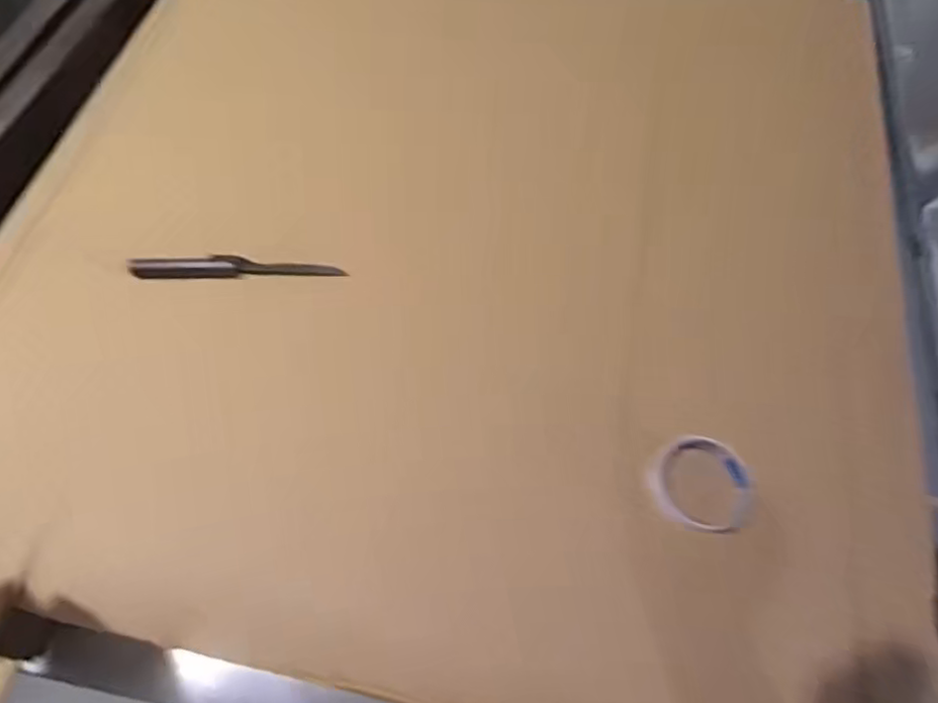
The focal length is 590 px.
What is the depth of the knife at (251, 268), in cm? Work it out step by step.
Edges: (126, 266), (340, 268)
Real size across the line of sight ~ 23.8 cm
Size in the image = sqrt((340 - 126)**2 + (268 - 266)**2) = 214 px
Depth = focal length * real size / size in the image = 590 * 23.8 / 214 = 65.6 cm
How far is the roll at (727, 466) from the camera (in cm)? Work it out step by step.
Edges: (647, 484), (753, 485)
Real size across the line of sight ~ 10.0 cm
Size in the image = sqrt((753 - 647)**2 + (485 - 484)**2) = 106 px
Depth = focal length * real size / size in the image = 590 * 10.0 / 106 = 55.7 cm
